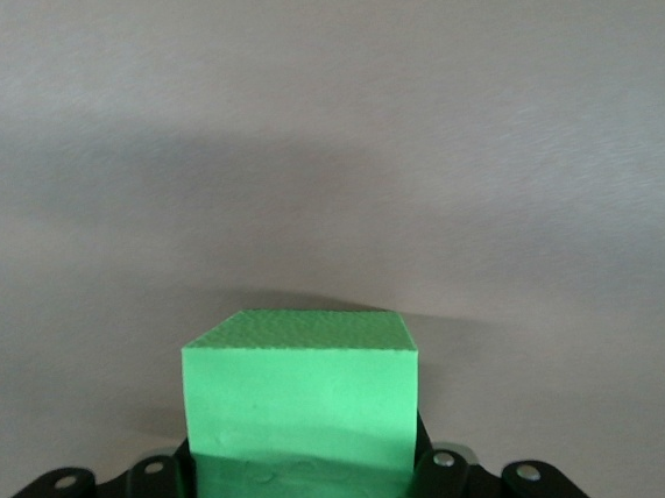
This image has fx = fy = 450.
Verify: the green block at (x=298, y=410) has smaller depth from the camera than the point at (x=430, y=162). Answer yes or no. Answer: Yes
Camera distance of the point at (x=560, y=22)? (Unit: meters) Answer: 0.15 m or so.
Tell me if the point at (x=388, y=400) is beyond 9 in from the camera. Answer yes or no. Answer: No
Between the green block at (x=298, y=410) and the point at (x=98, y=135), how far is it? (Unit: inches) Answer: Around 5 in.
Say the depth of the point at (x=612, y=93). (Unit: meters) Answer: The point at (x=612, y=93) sits about 0.15 m away.
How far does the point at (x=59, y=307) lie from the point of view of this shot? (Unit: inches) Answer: I'd say 7 in.
